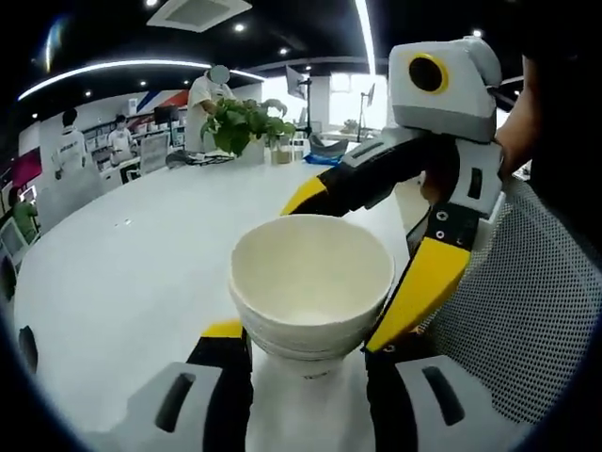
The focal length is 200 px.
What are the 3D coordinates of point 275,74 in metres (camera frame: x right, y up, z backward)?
(-0.904, 4.519, -4.694)

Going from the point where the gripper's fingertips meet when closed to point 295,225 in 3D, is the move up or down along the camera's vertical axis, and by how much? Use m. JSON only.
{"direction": "up", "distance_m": 0.050}

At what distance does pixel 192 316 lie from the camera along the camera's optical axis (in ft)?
0.55

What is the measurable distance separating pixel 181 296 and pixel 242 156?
0.70m

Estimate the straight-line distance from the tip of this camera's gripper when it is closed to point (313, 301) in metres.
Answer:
0.03

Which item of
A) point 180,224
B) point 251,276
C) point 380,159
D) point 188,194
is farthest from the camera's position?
point 188,194

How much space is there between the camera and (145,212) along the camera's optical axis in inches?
15.48

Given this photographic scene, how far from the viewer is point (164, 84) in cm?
329.7

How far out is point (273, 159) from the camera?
2.667ft

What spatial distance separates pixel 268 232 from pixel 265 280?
2.4 cm

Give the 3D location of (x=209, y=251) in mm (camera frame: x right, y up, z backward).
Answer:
(-141, -39, -268)

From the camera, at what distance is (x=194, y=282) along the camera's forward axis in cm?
21.2

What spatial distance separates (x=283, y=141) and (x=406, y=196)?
8.329ft

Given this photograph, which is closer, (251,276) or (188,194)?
(251,276)

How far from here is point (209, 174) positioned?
0.68 meters

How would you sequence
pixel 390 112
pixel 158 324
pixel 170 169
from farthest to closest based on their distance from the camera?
pixel 390 112, pixel 170 169, pixel 158 324

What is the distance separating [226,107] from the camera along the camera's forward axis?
2.121 ft

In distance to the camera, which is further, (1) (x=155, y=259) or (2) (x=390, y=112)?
(2) (x=390, y=112)

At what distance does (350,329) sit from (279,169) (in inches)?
27.14

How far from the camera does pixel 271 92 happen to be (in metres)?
4.94

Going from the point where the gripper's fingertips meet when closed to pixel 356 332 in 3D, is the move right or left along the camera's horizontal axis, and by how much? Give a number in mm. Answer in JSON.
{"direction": "right", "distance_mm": 21}

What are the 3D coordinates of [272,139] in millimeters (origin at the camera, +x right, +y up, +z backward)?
(-139, 360, -778)

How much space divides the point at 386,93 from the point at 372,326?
5804 mm

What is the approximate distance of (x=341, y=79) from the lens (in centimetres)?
434.0

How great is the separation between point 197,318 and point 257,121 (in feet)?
2.33

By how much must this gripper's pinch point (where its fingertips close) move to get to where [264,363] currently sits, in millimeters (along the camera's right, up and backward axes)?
(-31, -65, -10)
